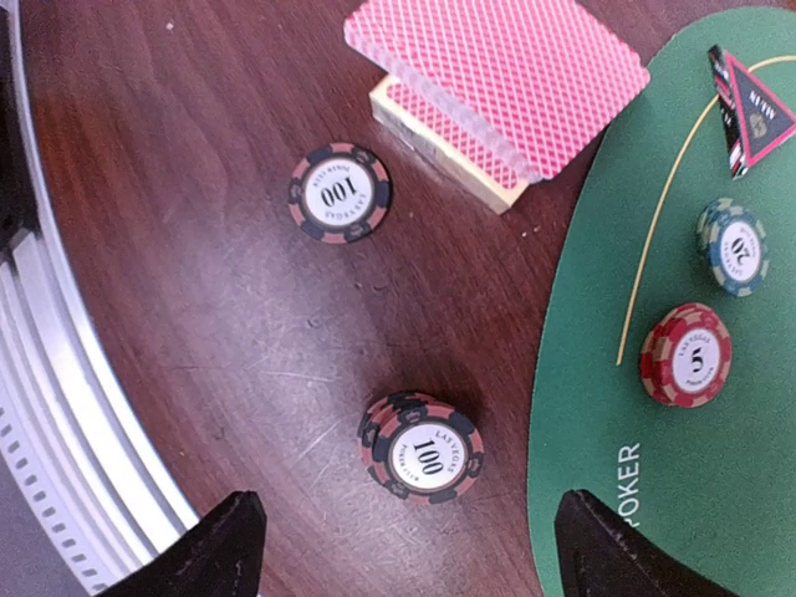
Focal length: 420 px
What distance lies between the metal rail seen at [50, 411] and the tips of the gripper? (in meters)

0.205 m

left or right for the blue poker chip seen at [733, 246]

right

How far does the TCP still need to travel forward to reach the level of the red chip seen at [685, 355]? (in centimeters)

5.9 cm

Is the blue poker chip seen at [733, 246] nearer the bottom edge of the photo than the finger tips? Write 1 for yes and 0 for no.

0

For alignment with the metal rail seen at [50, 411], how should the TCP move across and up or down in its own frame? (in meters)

left by 0.192 m, then down by 0.036 m

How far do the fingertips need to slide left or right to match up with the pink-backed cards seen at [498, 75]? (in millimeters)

right by 29 mm

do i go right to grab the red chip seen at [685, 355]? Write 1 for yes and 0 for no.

1

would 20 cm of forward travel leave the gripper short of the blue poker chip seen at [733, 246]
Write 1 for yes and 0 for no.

0

